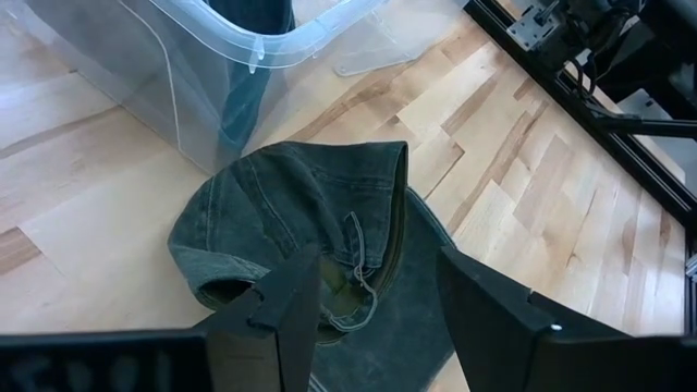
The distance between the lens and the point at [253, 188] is 26.5 cm.
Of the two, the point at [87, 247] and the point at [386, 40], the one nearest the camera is the point at [87, 247].
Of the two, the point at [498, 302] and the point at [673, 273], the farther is the point at [673, 273].
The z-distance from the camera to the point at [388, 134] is 37.9 cm.
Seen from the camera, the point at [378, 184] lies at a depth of 28.0 cm.
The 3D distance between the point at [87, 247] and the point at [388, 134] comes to 27.9 cm.
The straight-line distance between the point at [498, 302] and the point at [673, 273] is 62.1 cm.
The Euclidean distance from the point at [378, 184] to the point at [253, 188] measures 9.6 cm.
